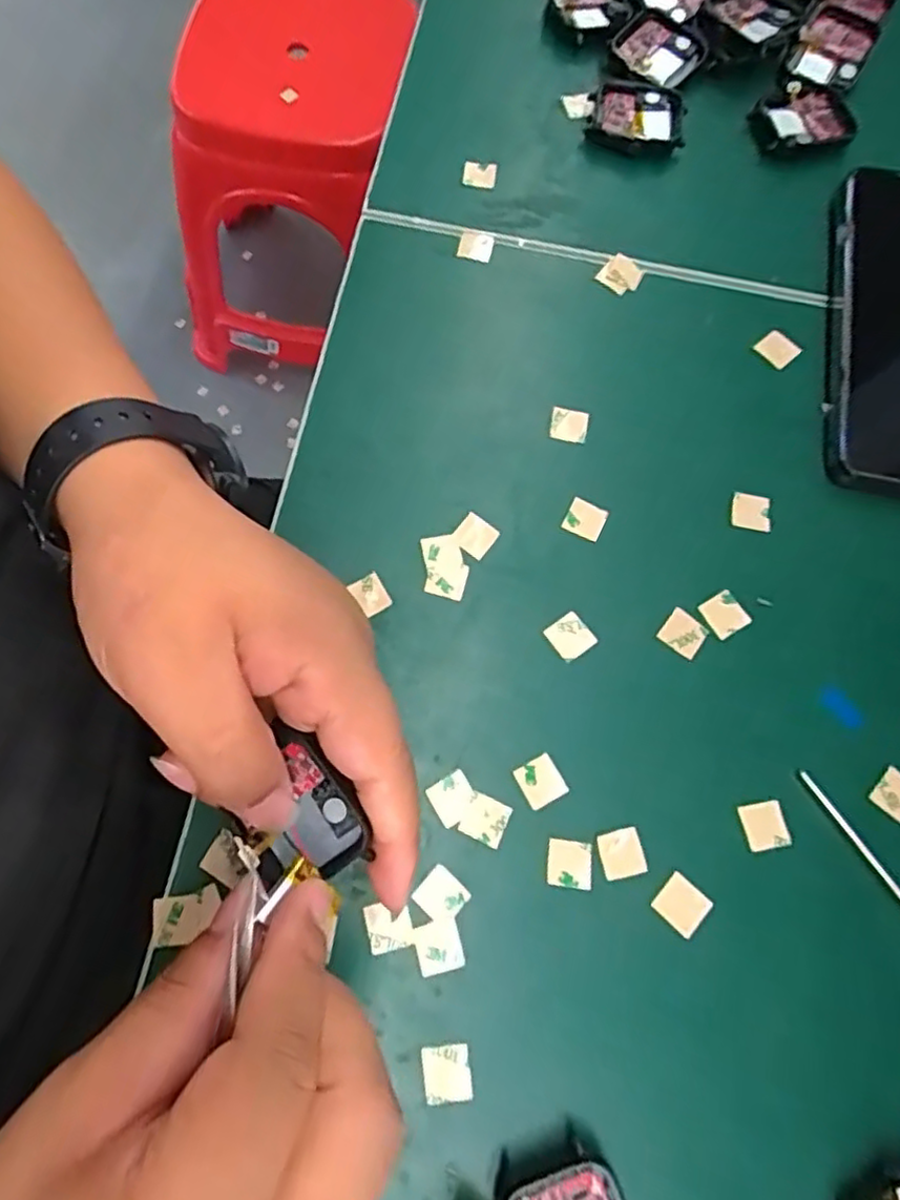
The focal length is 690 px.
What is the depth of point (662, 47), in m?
0.35
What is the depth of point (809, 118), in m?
0.34
